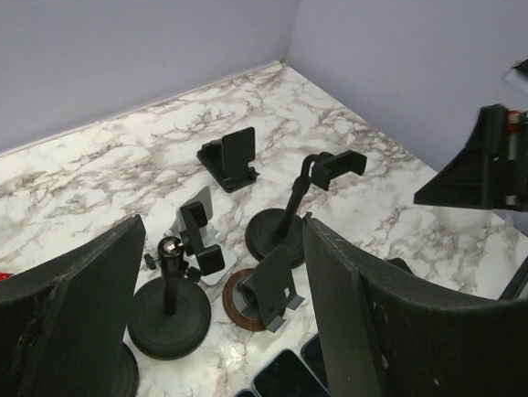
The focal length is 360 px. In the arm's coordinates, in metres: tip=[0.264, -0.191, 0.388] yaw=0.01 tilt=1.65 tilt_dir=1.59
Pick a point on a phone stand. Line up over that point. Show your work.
Phone stand: at (245, 305)
Where the gripper would land: below the picture
Gap right in the picture ≈ 0.067 m
Gap up in the picture ≈ 0.137 m
Picture right, in the arm's axes = (cos(yaw), sin(yaw)) = (cos(0.01), sin(0.01)) = (1.000, 0.010)
Picture up, in the arm's axes = (-sin(yaw), cos(yaw)) = (-0.010, 1.000)
Move = gap right * picture right + gap up * picture up = 0.067 * (1.000, 0.010) + 0.137 * (-0.010, 1.000) = (0.066, 0.138) m
Target = tip + move = (0.264, -0.191) + (0.066, 0.138) = (0.330, -0.053) m
Distance to move = sqrt(0.066^2 + 0.138^2) = 0.153 m
Lined up before moving (within 0.02 m)? 0.153 >= 0.02, so no
